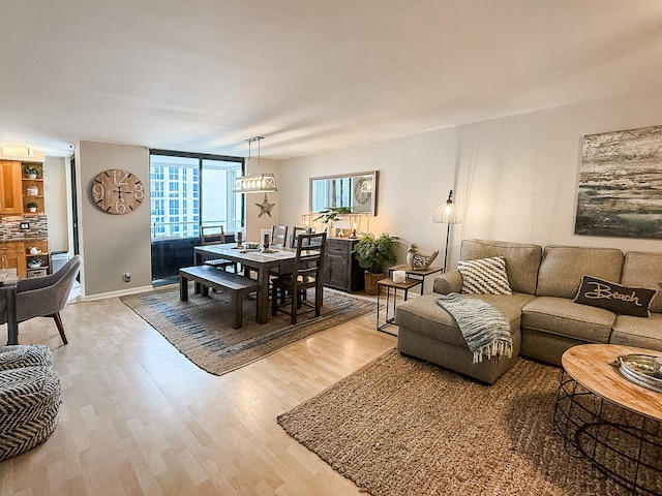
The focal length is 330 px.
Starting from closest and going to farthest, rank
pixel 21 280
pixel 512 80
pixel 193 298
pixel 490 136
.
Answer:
1. pixel 512 80
2. pixel 21 280
3. pixel 490 136
4. pixel 193 298

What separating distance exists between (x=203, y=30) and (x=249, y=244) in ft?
10.0

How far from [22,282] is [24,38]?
238 centimetres

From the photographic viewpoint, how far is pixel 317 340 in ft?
11.1

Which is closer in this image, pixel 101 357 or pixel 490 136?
pixel 101 357

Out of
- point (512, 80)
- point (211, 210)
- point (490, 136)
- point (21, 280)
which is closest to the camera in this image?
point (512, 80)

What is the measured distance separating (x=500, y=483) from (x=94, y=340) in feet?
11.8

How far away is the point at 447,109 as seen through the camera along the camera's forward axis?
3.38 m

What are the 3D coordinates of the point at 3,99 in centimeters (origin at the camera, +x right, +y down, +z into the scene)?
(-286, -130, 291)

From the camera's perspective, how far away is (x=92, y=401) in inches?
90.7

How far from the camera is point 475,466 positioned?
1.75 meters

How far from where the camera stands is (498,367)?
2537 mm

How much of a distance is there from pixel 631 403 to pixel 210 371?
8.72 feet

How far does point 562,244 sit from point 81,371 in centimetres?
460

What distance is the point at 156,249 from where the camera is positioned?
5680 mm

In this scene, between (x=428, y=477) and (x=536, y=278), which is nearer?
(x=428, y=477)

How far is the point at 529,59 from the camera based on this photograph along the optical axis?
2205 mm

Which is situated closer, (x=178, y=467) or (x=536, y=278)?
(x=178, y=467)

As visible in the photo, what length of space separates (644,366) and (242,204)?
6094mm

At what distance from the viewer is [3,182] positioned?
5.27m

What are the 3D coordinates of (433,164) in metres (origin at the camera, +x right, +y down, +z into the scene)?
(1.37, -1.11, 4.43)

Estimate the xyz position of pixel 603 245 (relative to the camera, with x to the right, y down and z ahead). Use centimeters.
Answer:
(263, -2, 321)

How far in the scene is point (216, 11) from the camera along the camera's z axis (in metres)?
1.64
